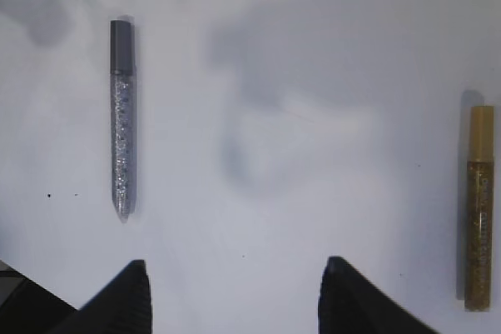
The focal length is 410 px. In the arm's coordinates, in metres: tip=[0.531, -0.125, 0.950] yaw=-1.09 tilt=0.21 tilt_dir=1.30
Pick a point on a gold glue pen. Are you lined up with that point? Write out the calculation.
Gold glue pen: pixel (476, 208)
Going straight down, the gripper lands at: (264, 158)
Gap right in the image ≈ 0.127 m
Gap up in the image ≈ -0.023 m
Image right, in the arm's axes = (cos(yaw), sin(yaw)) = (cos(-1.09), sin(-1.09)) = (0.462, -0.887)
Image up, in the arm's axes = (-sin(yaw), cos(yaw)) = (0.887, 0.462)
Move = gap right × image right + gap up × image up = 0.127 × (0.462, -0.887) + (-0.023) × (0.887, 0.462) = (0.038, -0.123) m
New position = tip + move = (0.531, -0.125) + (0.038, -0.123) = (0.569, -0.248) m
Distance to move = √(0.038² + (-0.123)²) = 0.129 m
Lined up (within 0.02 m)? 0.129 ≥ 0.02, so no
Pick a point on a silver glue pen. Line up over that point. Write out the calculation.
Silver glue pen: pixel (121, 116)
Going straight down, the gripper lands at: (264, 158)
Gap right in the image ≈ -0.092 m
Gap up in the image ≈ 0.027 m
Image right, in the arm's axes = (cos(yaw), sin(yaw)) = (cos(-1.09), sin(-1.09)) = (0.462, -0.887)
Image up, in the arm's axes = (-sin(yaw), cos(yaw)) = (0.887, 0.462)
Move = gap right × image right + gap up × image up = -0.092 × (0.462, -0.887) + 0.027 × (0.887, 0.462) = (-0.019, 0.094) m
New position = tip + move = (0.531, -0.125) + (-0.019, 0.094) = (0.512, -0.031) m
Distance to move = √((-0.019)² + 0.094²) = 0.096 m
Lined up to begin with (within 0.02 m)? 0.096 ≥ 0.02, so no
